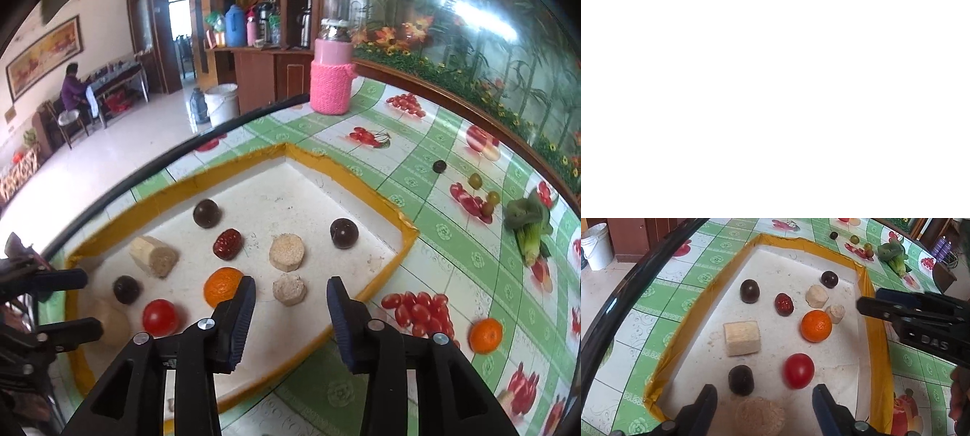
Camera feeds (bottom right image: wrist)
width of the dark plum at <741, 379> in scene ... 2.1 centimeters.
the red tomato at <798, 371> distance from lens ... 16.3 centimeters.
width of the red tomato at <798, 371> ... 3.0 centimeters.
